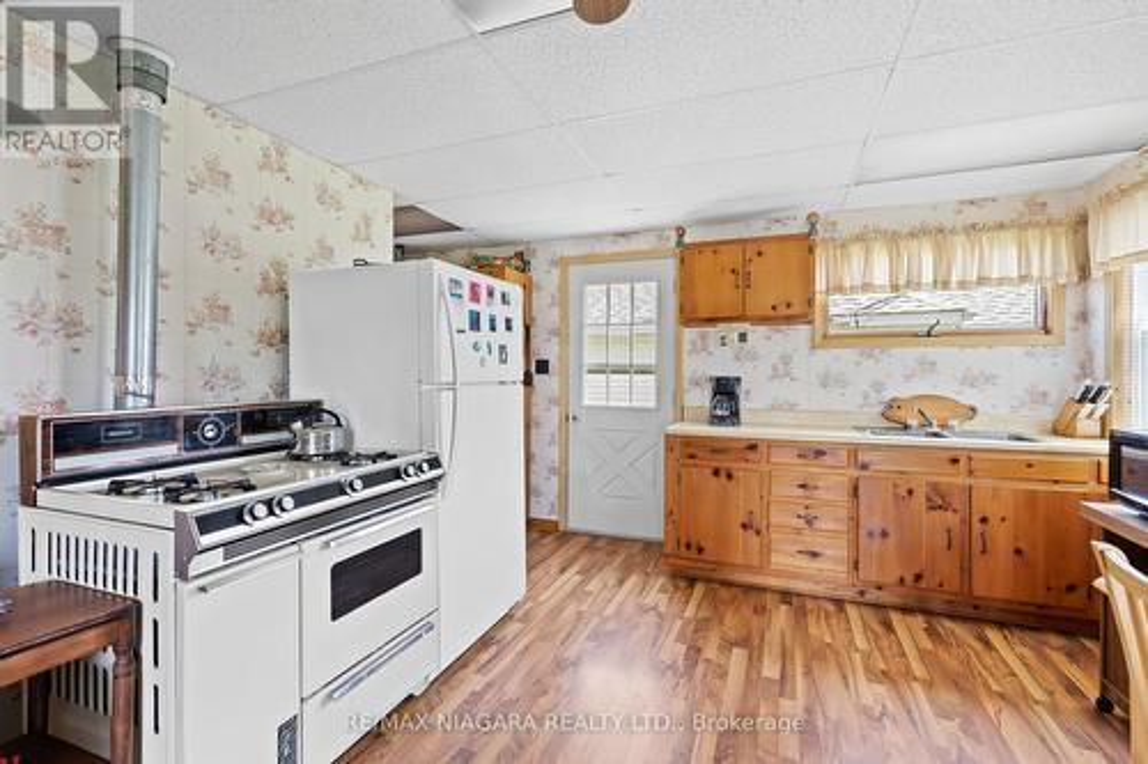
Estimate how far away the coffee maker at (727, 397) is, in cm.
355.5
